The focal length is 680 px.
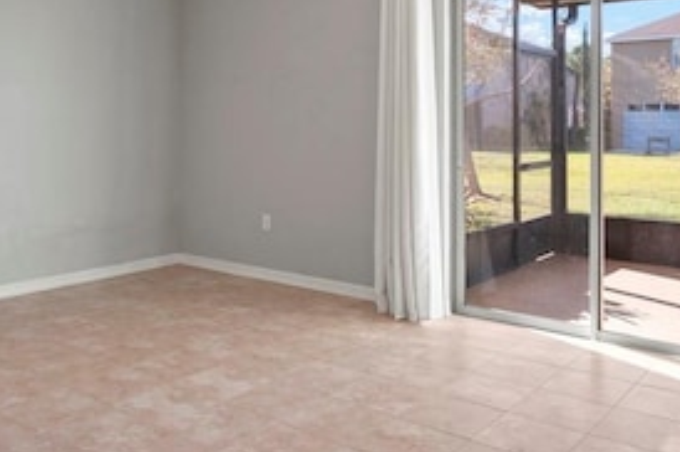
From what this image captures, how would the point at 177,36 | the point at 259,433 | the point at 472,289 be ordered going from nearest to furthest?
the point at 259,433 → the point at 472,289 → the point at 177,36

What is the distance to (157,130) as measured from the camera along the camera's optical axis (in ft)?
19.2

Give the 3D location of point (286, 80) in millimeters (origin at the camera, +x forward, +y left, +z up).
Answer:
(5261, 424, 1164)

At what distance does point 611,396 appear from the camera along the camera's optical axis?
338 centimetres

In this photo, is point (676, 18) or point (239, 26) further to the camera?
point (239, 26)

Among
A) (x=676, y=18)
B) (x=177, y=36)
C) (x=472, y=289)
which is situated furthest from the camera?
(x=177, y=36)

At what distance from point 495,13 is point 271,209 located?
229 centimetres

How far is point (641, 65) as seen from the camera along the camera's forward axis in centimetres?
392

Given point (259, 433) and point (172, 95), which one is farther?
point (172, 95)

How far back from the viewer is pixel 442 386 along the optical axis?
11.4 ft

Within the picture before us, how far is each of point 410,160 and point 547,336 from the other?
4.41 ft

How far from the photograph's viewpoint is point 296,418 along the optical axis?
3.10 metres

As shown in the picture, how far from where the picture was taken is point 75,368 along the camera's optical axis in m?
3.63

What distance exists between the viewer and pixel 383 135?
4.55 m

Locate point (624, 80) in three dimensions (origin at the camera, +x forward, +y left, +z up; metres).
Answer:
(3.97, -1.68, 0.88)

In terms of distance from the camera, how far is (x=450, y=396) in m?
3.37

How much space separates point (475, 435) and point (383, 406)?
0.45 metres

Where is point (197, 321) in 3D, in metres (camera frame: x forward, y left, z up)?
(4.45, 0.91, -0.57)

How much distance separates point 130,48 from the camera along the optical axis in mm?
5539

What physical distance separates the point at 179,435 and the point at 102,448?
29 centimetres

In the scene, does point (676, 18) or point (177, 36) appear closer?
point (676, 18)

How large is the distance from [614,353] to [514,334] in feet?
1.90

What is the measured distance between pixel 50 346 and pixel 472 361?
2.34 m
